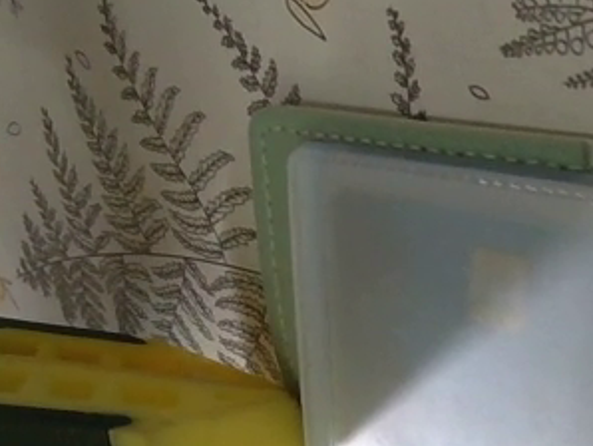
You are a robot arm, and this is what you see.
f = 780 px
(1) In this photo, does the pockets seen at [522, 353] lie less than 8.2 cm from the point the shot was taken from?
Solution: no
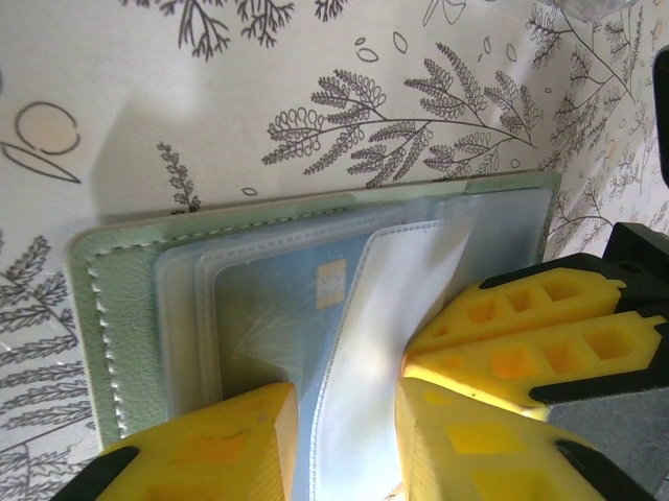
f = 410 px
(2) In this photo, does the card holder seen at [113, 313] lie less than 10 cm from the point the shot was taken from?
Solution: yes
